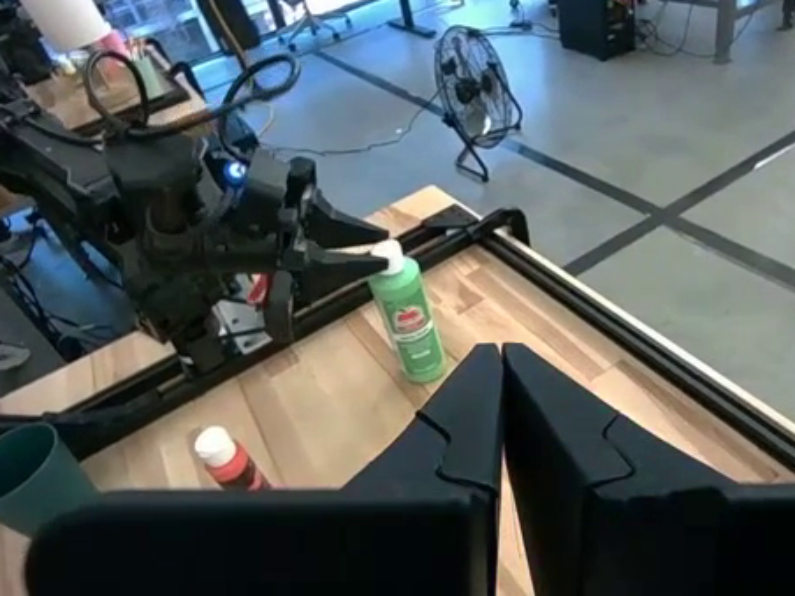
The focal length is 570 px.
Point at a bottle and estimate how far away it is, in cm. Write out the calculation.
Location: (398, 282)
Edges: (384, 317), (428, 305)
Size in the image = √((428 − 384)² + (317 − 305)²) = 46 px
True size ≈ 4.4 cm
Distance from the camera = focal length × true size / size in the image = 570 × 4.4 / 46 = 54.5 cm
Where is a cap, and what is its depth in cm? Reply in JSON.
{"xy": [215, 445], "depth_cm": 47.1}
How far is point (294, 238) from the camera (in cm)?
48.9
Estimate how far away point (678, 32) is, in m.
3.373
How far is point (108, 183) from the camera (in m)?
0.501
